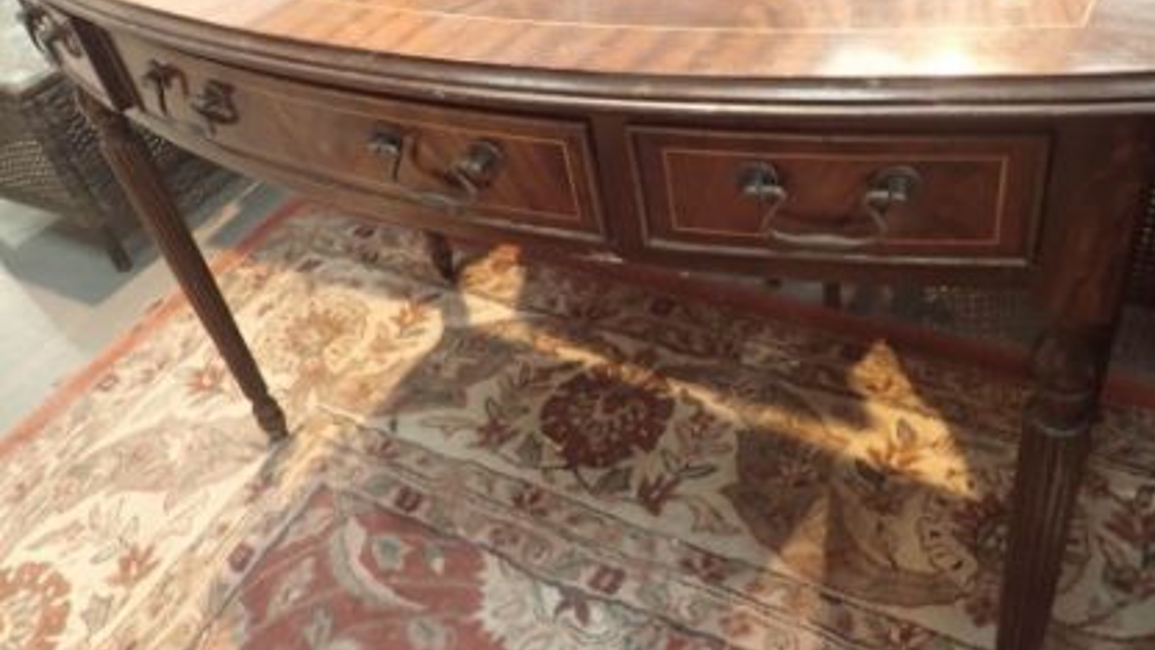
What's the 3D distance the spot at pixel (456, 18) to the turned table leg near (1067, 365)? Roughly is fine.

Roughly 0.6 m.

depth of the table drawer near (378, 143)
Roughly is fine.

Roughly 1.3 m.

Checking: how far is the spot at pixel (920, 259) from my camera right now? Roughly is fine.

Roughly 1.2 m.

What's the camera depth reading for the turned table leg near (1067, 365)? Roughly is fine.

Roughly 1.2 m.

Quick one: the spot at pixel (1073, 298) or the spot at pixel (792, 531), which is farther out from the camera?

The spot at pixel (792, 531).

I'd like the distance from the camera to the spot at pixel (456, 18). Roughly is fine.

Roughly 1.2 m.

